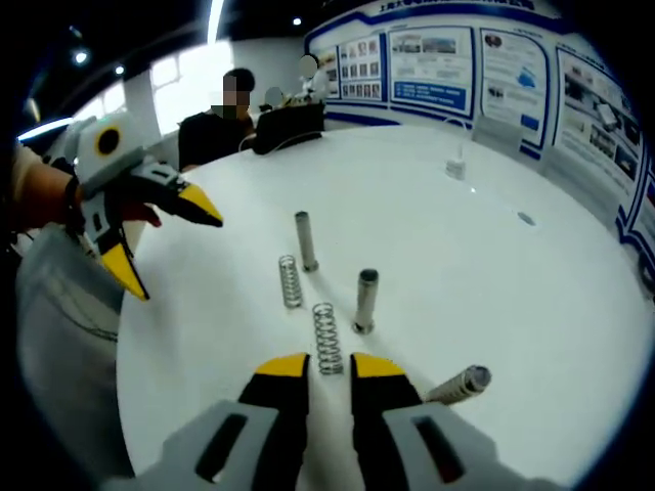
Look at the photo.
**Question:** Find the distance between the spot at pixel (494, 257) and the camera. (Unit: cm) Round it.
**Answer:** About 20 centimetres from the camera.

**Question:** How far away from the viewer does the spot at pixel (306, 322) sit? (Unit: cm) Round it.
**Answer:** 16 centimetres.

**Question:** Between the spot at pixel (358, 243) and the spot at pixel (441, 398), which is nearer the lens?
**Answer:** The spot at pixel (441, 398) is the nearer one.

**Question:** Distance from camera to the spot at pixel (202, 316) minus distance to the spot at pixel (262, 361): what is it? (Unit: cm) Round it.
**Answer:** That's about 3 centimetres.

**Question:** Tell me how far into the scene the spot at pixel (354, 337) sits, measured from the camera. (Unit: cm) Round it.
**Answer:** Estimated at 15 centimetres.

